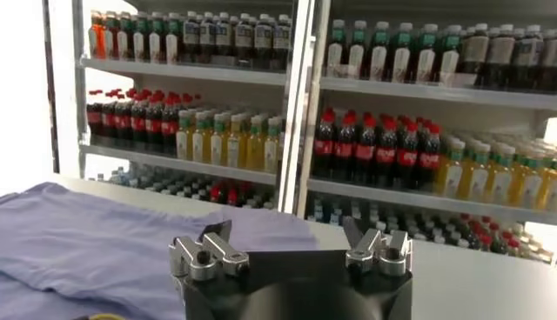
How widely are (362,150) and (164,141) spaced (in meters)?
0.761

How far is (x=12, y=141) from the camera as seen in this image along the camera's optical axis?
7.007 feet

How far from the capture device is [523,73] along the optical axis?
880mm

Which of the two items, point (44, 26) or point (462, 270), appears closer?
point (462, 270)

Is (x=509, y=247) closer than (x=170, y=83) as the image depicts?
Yes

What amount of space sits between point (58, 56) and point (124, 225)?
2.122 metres

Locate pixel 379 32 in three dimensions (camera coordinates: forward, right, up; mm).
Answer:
(951, 325, 433)

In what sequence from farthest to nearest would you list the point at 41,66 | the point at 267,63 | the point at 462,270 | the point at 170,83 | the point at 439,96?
the point at 41,66 → the point at 170,83 → the point at 267,63 → the point at 439,96 → the point at 462,270

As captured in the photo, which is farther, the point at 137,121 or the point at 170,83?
the point at 170,83

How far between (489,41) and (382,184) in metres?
0.551

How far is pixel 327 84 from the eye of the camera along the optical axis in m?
0.965

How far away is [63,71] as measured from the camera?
194.3cm

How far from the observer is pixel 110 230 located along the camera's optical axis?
0.415 metres

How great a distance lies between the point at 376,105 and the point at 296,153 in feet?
1.769

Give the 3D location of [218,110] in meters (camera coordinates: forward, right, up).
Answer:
(1.189, -0.262, 0.216)

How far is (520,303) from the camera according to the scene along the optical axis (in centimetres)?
34.2

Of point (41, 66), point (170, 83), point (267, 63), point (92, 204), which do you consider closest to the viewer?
point (92, 204)

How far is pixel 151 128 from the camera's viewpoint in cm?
114.3

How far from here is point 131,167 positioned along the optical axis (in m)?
1.422

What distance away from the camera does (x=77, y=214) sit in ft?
1.488

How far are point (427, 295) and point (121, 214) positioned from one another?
1.488ft

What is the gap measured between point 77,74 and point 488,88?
89.34 inches

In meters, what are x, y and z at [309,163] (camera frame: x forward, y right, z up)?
(0.995, 0.095, -0.002)
